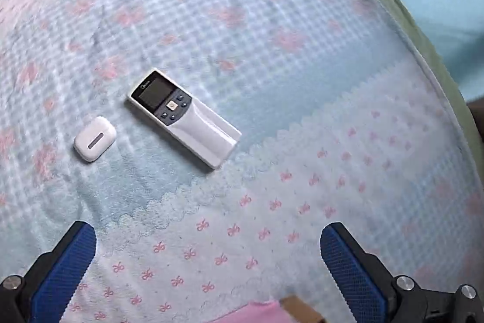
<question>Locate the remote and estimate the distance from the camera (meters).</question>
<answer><185, 118>, 0.322 metres</answer>
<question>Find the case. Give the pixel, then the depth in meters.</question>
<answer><94, 139>, 0.323 metres</answer>
